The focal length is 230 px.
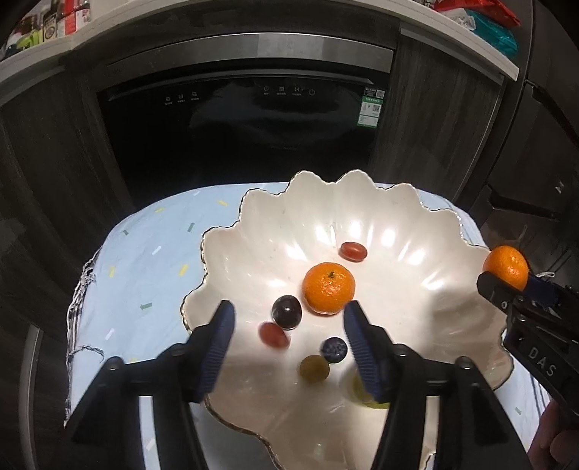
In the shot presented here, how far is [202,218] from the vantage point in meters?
0.281

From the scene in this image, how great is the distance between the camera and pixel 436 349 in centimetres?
16.9

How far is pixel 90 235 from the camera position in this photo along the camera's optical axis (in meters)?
0.380

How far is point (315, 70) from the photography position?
33.4cm

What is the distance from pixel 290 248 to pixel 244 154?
0.303 meters

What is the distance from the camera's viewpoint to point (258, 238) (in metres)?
0.214

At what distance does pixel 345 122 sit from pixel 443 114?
0.774 ft

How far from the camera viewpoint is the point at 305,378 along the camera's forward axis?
15.6cm

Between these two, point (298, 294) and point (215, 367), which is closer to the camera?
point (215, 367)

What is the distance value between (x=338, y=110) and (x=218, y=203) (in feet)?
0.942

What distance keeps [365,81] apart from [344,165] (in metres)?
0.195

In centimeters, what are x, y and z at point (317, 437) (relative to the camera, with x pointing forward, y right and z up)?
(11.4, 2.0, -13.9)

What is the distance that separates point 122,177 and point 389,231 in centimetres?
57.7

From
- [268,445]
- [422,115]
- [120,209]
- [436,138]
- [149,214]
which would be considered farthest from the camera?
[120,209]

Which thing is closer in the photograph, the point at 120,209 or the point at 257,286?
the point at 257,286

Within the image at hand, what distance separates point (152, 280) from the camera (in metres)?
0.213

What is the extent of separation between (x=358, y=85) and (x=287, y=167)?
0.230 metres

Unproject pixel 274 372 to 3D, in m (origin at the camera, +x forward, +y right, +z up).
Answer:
(0.158, -0.011, -0.106)

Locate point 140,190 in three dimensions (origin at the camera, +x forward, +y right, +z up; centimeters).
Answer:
(48.9, -37.1, 11.6)

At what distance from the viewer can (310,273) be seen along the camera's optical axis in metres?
0.194

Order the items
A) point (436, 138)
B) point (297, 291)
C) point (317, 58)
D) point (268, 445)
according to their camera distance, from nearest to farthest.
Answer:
point (268, 445) → point (297, 291) → point (317, 58) → point (436, 138)

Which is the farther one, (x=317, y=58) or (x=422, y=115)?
(x=422, y=115)

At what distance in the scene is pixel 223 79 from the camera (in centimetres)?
33.3
